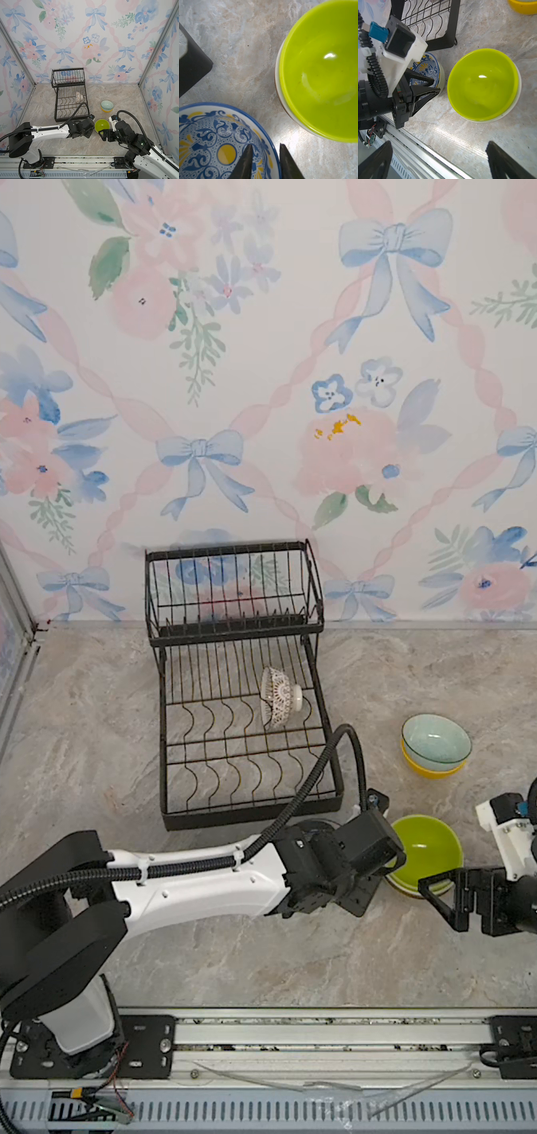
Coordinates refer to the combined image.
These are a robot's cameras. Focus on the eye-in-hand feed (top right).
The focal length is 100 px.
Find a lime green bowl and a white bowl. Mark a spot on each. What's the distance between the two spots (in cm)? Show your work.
Lime green bowl: at (482, 85), depth ≈ 20.7 cm
White bowl: at (518, 92), depth ≈ 13.9 cm
Offset across the image ≈ 2.7 cm
Depth offset = 20.7 − 13.9 = 6.8 cm
Straight-line distance = √(offset across the image² + depth offset²) = √(2.7² + 6.8²) = 7.3 cm
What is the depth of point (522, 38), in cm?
21.9
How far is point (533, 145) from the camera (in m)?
0.183
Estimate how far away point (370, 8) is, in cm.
63.4
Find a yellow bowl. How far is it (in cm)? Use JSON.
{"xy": [528, 7], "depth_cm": 17.9}
